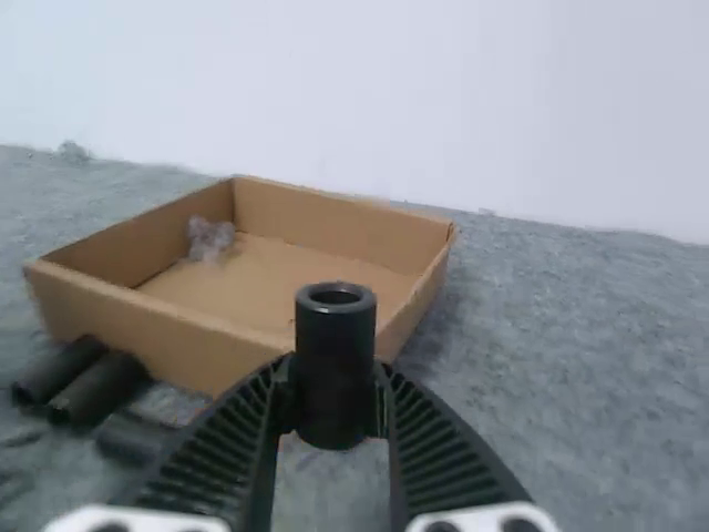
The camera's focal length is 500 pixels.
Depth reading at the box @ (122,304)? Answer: About 19.7 cm.
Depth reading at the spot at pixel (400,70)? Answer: About 38.2 cm.
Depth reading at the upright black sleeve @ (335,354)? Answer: About 11.1 cm.
